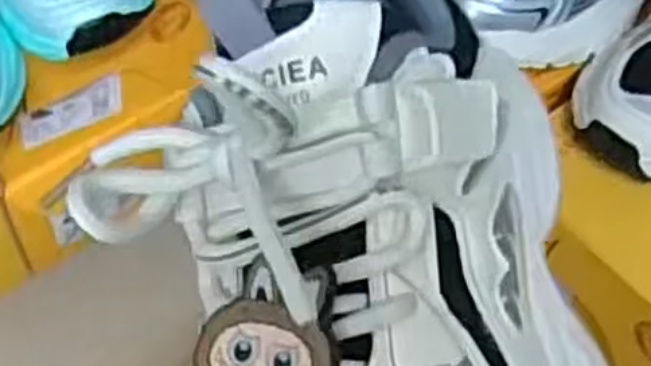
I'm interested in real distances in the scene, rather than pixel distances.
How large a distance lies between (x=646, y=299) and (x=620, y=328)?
0.044 meters

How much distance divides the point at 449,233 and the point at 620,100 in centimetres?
37.6

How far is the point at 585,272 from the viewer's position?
0.633 metres

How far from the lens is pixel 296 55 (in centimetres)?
23.7

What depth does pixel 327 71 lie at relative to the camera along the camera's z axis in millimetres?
236

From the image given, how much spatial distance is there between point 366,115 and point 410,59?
2.6 centimetres

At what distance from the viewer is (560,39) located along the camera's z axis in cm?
66.0

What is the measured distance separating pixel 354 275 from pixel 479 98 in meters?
0.058

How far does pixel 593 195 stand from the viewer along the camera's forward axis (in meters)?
0.623

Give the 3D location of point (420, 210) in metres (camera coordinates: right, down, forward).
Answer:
(0.022, 0.006, 0.232)

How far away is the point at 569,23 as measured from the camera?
661 mm

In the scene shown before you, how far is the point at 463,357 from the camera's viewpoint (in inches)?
9.05

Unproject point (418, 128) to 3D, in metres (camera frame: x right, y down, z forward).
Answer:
(0.022, -0.012, 0.232)

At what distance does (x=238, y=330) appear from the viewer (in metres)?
0.221

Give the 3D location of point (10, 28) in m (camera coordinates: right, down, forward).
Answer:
(-0.203, -0.100, 0.686)

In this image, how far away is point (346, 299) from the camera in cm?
22.6

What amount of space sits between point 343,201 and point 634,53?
446 mm
